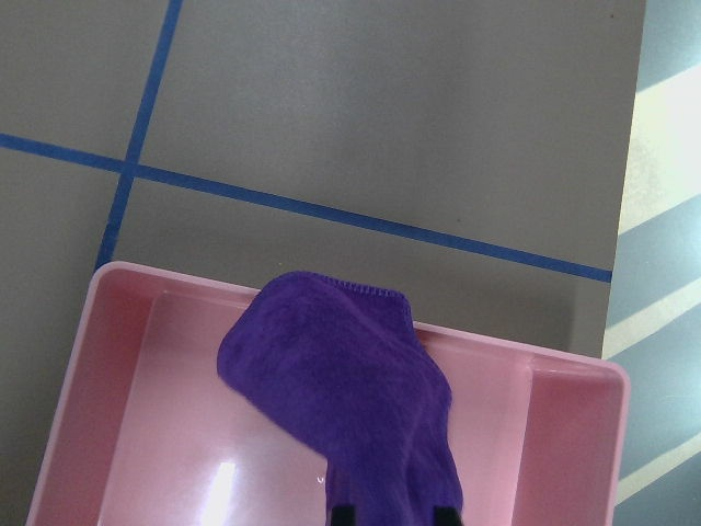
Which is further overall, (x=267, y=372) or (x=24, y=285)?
(x=24, y=285)

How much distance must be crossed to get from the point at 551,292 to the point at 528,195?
0.083 meters

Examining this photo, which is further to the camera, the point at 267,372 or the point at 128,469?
the point at 128,469

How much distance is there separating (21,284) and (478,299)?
346mm

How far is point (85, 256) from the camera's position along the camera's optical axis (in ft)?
1.231

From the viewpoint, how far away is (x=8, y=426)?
13.98 inches

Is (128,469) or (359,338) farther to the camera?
(128,469)

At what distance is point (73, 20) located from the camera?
0.394 meters

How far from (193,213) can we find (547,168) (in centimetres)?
29.6

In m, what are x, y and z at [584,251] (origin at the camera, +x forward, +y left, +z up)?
(0.430, -0.197, 0.008)

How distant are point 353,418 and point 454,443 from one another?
0.186 metres

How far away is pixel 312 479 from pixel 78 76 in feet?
1.162

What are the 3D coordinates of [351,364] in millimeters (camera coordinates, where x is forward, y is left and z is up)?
(259, 0, -53)

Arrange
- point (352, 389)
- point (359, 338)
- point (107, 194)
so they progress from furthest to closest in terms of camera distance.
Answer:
point (107, 194), point (359, 338), point (352, 389)

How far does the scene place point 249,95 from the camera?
40.6 centimetres

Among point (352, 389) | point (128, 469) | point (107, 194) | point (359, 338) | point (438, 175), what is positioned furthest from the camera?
point (438, 175)

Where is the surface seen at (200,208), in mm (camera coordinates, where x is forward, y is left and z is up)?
(391, 116, 41)

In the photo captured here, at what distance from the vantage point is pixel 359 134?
41.5 cm

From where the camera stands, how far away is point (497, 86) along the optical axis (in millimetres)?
437

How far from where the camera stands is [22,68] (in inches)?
15.12

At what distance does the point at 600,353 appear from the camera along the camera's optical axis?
42.2cm

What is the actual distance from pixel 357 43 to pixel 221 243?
202mm

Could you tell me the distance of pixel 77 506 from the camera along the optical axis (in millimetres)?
309
